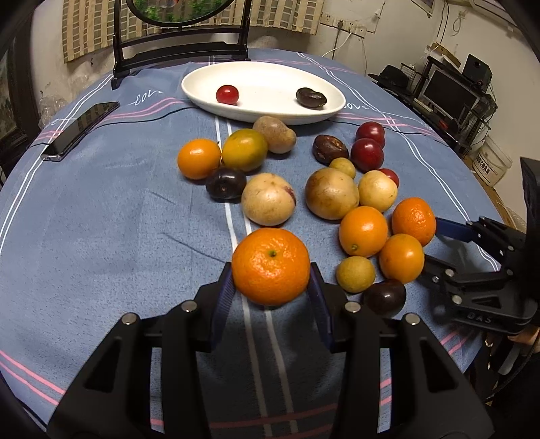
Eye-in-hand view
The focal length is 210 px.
I need the width of the orange mandarin seen at (271, 266). (in cm) Use a full sentence.
Measured across, the orange mandarin seen at (271, 266) comes to 4.1 centimeters.
Looking at this photo, is the orange mandarin seen at (271, 266) or the red cherry tomato seen at (227, 94) farther from where the picture was taken? Use a full sentence.
Between the orange mandarin seen at (271, 266) and the red cherry tomato seen at (227, 94), the one lying at greater depth is the red cherry tomato.
Between the white oval plate seen at (312, 78) and the dark fruit seen at (310, 98), what's closest to the camera? Use a full sentence.
When the white oval plate seen at (312, 78) and the dark fruit seen at (310, 98) are compared by distance to the camera, the closer is the dark fruit.
